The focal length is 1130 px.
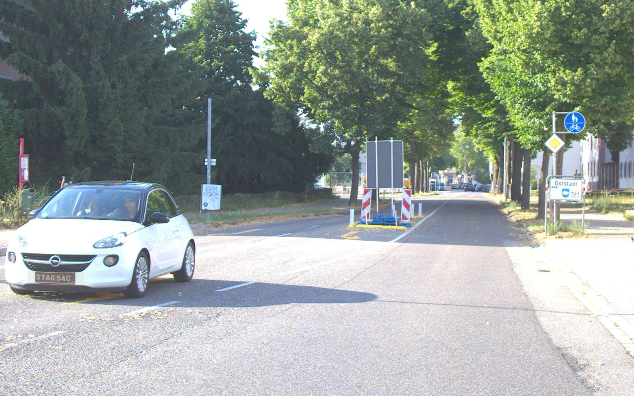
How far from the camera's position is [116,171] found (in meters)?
45.0

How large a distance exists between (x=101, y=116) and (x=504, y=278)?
88.3 feet

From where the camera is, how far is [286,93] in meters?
57.3

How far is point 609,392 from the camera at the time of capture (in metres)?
8.77

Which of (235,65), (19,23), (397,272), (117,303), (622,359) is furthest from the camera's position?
(235,65)

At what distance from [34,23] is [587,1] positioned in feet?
75.5

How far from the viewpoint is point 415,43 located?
55.7m

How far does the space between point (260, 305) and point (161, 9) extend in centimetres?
3393

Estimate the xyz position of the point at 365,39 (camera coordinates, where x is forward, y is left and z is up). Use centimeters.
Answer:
(5529, -246, 749)

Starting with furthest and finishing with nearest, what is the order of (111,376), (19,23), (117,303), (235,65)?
1. (235,65)
2. (19,23)
3. (117,303)
4. (111,376)

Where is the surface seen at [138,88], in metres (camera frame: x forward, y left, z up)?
(43.90, 6.83, 4.07)

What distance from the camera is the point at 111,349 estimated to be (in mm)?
10045

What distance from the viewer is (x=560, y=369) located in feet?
32.4

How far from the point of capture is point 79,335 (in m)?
10.9

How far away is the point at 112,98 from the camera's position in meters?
42.4

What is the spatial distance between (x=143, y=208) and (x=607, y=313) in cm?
633

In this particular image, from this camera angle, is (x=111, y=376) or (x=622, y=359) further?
(x=622, y=359)

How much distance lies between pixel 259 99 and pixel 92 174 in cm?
2507

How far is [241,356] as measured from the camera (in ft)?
32.1

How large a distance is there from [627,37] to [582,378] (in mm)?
23604

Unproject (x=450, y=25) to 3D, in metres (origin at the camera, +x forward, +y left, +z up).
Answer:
(62.75, -7.54, 9.30)

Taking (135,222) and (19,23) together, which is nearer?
(135,222)

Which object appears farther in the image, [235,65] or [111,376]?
[235,65]
